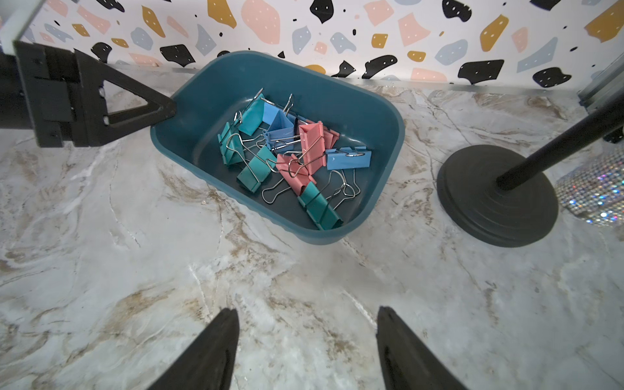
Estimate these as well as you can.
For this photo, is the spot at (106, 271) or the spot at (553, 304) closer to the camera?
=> The spot at (553, 304).
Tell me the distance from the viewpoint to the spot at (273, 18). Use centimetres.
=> Approx. 32.0 centimetres.
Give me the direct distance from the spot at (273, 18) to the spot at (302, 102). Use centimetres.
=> Approx. 14.3 centimetres.
